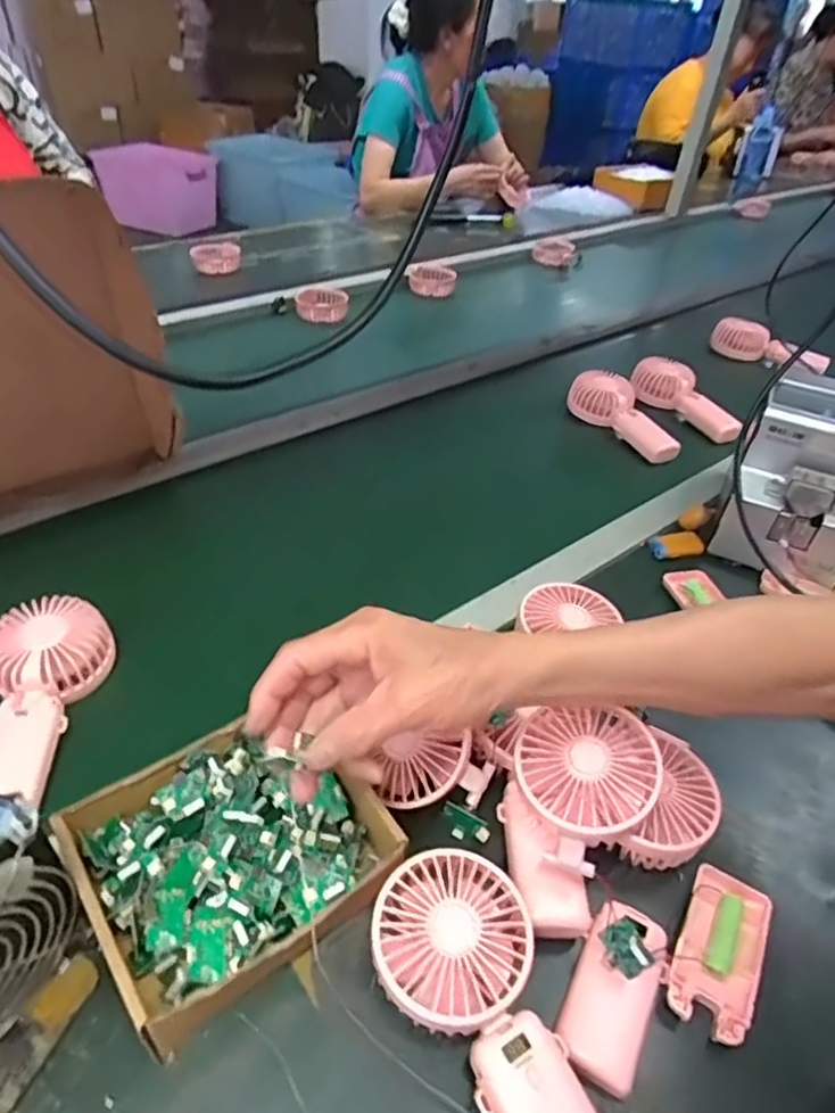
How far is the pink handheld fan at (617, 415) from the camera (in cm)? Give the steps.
Endpoints: (572, 381), (680, 448)
Physical size: about 17.3 cm
Size in the image = sqrt((680 - 572)^2 + (448 - 381)^2) = 127 px
Focal length: about 670 px
Distance = focal length * physical size / size in the image = 670 * 17.3 / 127 = 91.3 cm
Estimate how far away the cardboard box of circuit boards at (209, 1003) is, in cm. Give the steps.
Endpoints: (115, 988), (372, 789)
Physical size: about 20.2 cm
Size in the image = sqrt((372 - 115)^2 + (988 - 789)^2) = 325 px
Distance = focal length * physical size / size in the image = 670 * 20.2 / 325 = 41.6 cm
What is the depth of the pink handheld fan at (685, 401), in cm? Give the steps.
Endpoints: (633, 369), (741, 427)
Physical size: about 17.3 cm
Size in the image = sqrt((741 - 633)^2 + (427 - 369)^2) = 123 px
Distance = focal length * physical size / size in the image = 670 * 17.3 / 123 = 94.2 cm
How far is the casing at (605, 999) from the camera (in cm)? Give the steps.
Endpoints: (635, 909), (588, 1079)
Physical size: about 10.0 cm
Size in the image = sqrt((635 - 588)^2 + (1079 - 909)^2) = 176 px
Distance = focal length * physical size / size in the image = 670 * 10.0 / 176 = 38.1 cm
